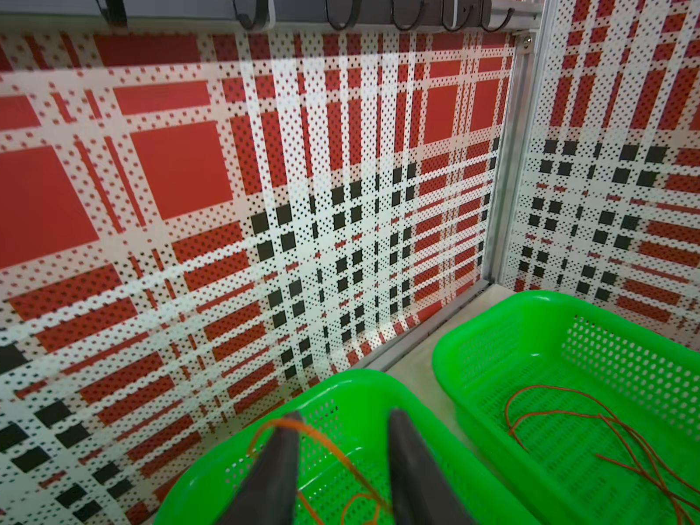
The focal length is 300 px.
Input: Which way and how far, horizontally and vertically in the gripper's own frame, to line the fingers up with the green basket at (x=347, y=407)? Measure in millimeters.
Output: right by 7 and down by 224
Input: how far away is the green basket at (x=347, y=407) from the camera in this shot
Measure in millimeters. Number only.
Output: 359
